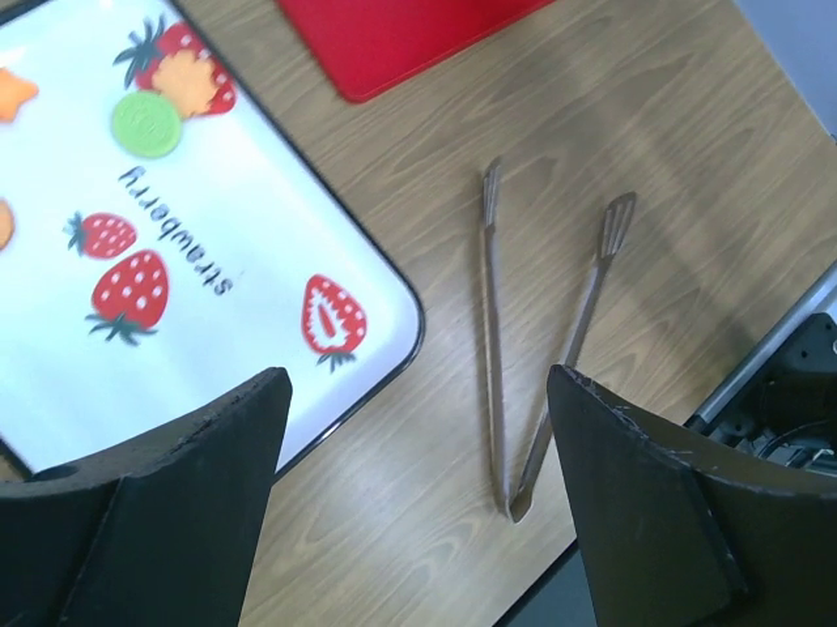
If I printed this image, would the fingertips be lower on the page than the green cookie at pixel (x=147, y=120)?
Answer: Yep.
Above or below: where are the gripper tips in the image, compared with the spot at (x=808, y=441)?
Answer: Above.
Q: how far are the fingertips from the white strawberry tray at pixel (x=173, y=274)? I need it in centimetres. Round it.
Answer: 27 cm.
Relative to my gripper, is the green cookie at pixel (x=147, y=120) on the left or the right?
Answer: Left.
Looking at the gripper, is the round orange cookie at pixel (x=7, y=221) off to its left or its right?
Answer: Left.
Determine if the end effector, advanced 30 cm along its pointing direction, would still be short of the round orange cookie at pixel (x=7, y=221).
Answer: Nope.
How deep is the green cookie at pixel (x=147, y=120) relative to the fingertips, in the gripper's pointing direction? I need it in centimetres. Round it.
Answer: 24 cm.
